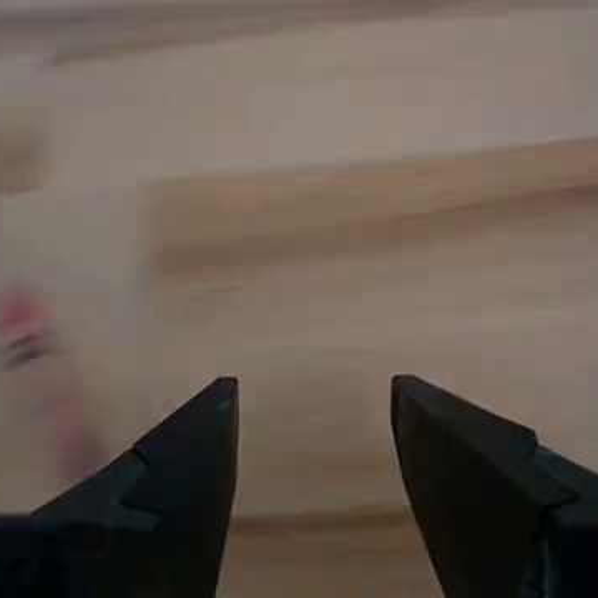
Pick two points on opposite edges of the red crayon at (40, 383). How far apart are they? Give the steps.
Real size ≈ 1.7 cm
Opposite edges: (18, 394), (74, 369)
Size in pixels = √((74 - 18)² + (394 - 369)²) = 61 px
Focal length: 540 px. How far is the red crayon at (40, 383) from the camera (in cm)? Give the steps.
Depth = focal length × real size / size in pixels = 540 × 1.7 / 61 = 15.0 cm
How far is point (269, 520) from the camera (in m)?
0.139
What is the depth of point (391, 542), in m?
0.137
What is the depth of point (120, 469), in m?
0.065
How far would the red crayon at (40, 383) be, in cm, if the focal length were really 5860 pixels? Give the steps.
Depth = focal length × real size / size in pixels = 5860 × 1.7 / 61 = 163.3 cm
